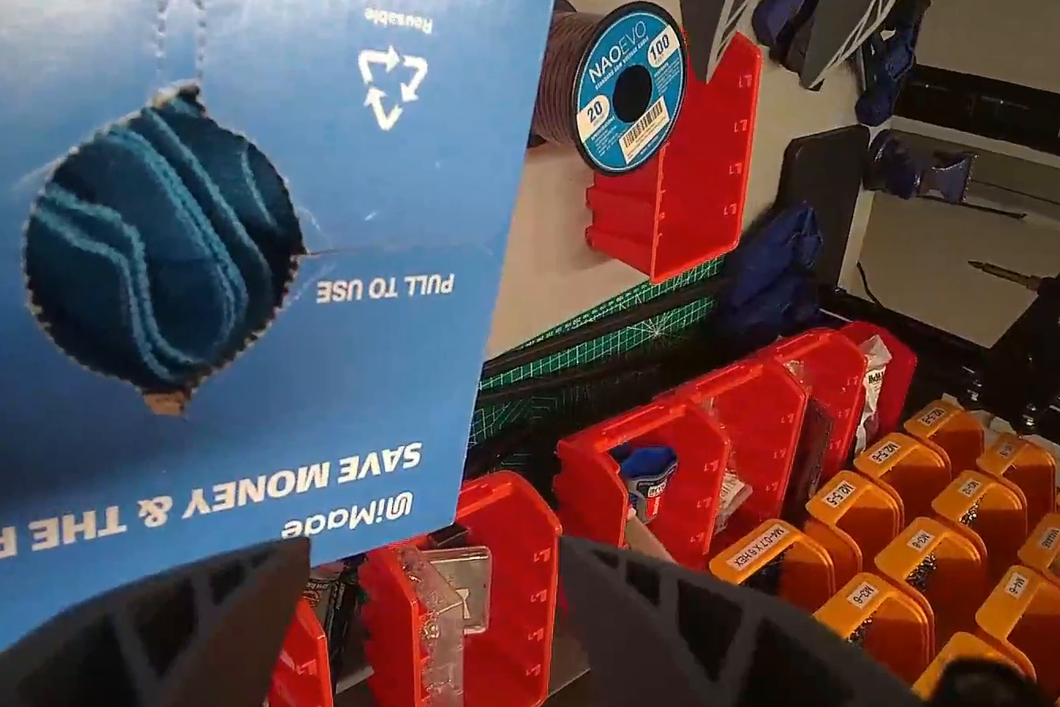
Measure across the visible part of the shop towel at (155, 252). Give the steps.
Real size ≈ 5.5 cm
Endpoints: (58, 346), (261, 151)
Size in the image = √((261 - 58)² + (346 - 151)²) = 281 px
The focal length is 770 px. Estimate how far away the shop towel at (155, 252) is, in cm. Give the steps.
Distance from the camera = focal length × real size / size in the image = 770 × 5.5 / 281 = 15.1 cm
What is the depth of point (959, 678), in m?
0.07
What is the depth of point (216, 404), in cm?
16.9
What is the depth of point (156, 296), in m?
0.16
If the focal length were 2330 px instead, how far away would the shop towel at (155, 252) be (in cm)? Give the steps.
Distance from the camera = focal length × real size / size in the image = 2330 × 5.5 / 281 = 45.6 cm
